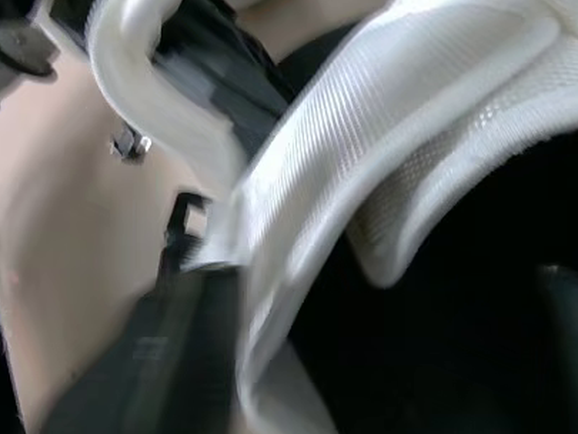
Which is nearer in depth, point 3,187 or point 307,3?

point 307,3

What's the distance from my viewpoint to point 99,34?

10.7 cm

Depth reading at point 565,14?

9.2 cm

Straight-line distance, point 344,153 to point 3,187?

40.0 cm

If I drew a straight line from point 99,34 to point 565,14, how long would it be?

8.4 cm

